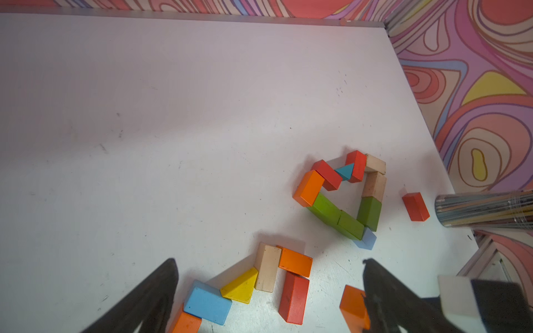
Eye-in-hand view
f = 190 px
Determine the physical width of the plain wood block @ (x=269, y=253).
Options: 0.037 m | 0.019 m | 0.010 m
0.037 m

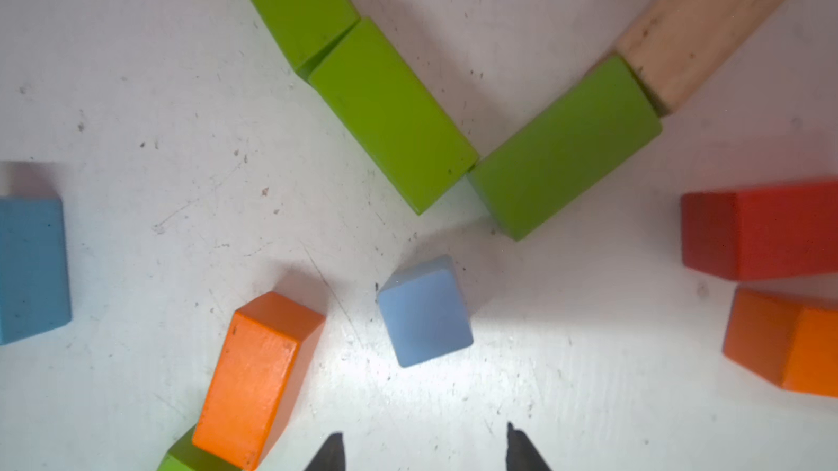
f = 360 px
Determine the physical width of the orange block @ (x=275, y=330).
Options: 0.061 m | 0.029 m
0.029 m

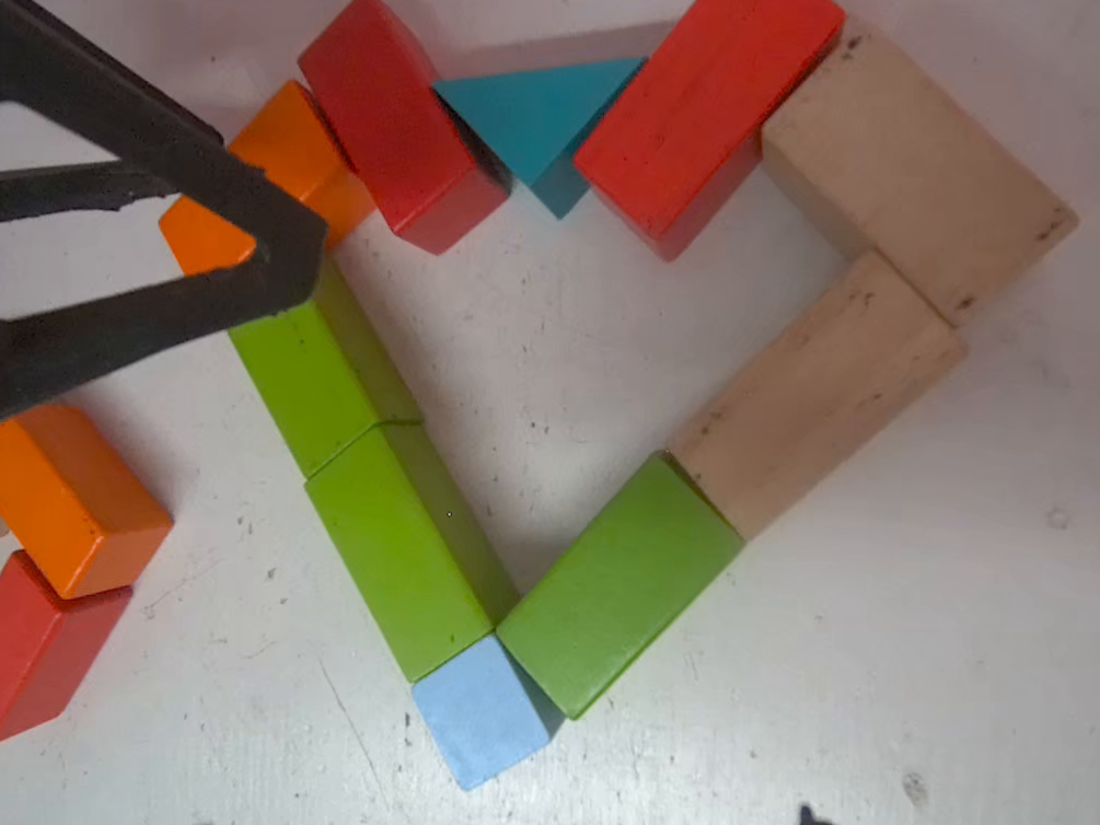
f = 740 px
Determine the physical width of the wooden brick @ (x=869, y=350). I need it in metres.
0.030 m.

